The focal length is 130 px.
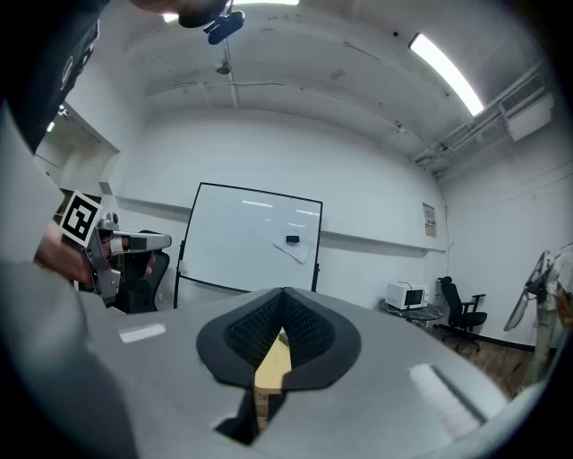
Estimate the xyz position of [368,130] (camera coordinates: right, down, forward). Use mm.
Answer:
(1315, -1555, 1723)

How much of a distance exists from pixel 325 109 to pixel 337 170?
99.5 cm

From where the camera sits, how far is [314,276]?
1152 mm

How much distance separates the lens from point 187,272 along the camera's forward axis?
3.365ft

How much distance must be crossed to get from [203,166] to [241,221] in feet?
3.04

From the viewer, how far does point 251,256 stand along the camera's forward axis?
3.669ft

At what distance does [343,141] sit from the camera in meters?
1.73

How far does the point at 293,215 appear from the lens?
122.5cm

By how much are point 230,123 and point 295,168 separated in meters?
1.17

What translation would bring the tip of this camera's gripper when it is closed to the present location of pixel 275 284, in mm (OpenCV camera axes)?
(-93, 442, 996)

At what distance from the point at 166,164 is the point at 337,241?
2418 millimetres

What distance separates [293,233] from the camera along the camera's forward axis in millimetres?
1195

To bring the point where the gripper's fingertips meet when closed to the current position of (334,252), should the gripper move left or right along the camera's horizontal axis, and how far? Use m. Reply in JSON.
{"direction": "right", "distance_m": 0.571}

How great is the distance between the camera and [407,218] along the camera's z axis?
1.63 m

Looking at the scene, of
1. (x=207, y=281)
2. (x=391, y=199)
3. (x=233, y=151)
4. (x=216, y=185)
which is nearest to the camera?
(x=207, y=281)

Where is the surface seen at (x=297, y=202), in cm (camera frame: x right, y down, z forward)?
(10.0, -23.0, 125.6)

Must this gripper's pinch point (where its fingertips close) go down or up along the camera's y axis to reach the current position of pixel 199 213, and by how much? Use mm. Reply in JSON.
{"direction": "up", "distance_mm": 172}

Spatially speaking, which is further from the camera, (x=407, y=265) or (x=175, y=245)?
(x=407, y=265)

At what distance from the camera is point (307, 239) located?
120.1cm

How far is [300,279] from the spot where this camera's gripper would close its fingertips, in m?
1.11

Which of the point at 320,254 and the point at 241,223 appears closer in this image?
the point at 241,223

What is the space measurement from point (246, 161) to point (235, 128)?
62.6 cm

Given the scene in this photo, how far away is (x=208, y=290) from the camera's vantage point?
1.30 metres

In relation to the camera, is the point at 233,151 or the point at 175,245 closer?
the point at 175,245

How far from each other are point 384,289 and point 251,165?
2.37 m

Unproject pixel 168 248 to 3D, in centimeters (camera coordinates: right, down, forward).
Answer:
(-139.3, 26.1, 128.9)

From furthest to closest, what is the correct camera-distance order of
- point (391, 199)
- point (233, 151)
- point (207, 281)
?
point (391, 199)
point (233, 151)
point (207, 281)
